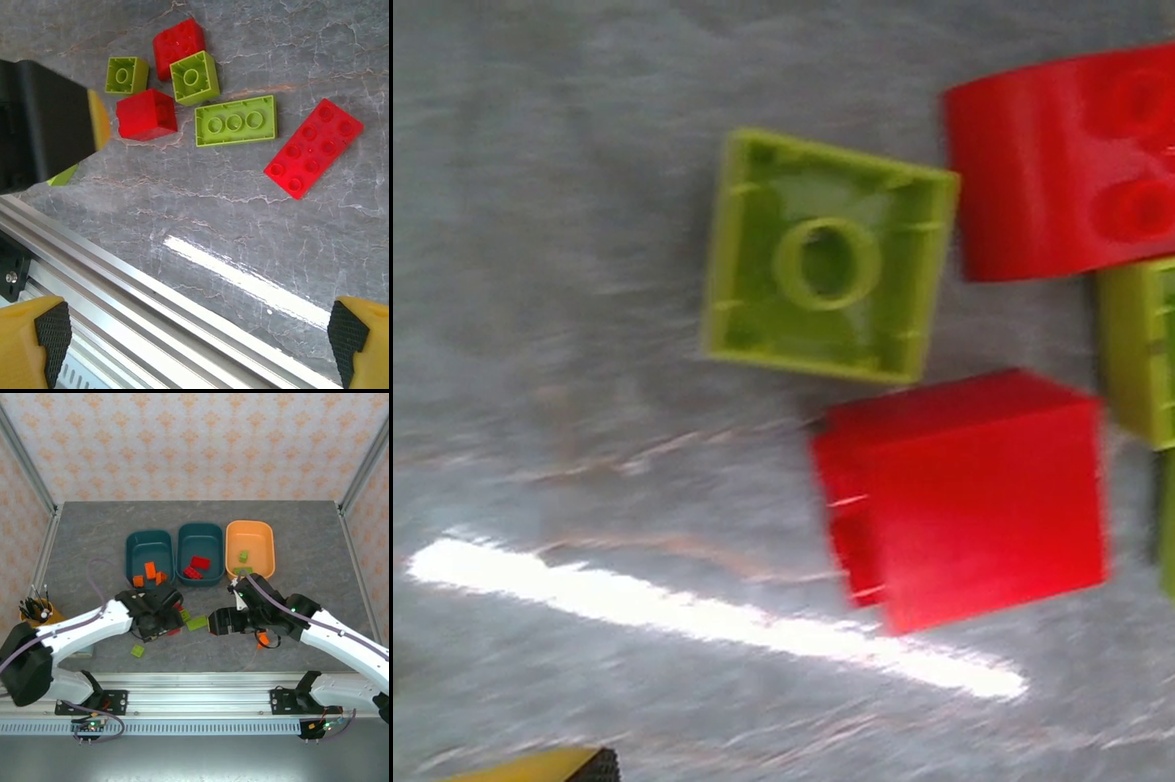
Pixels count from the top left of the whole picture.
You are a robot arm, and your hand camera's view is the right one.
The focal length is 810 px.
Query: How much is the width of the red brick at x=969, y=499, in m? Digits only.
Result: 0.048
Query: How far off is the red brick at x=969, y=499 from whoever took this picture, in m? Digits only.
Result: 0.123
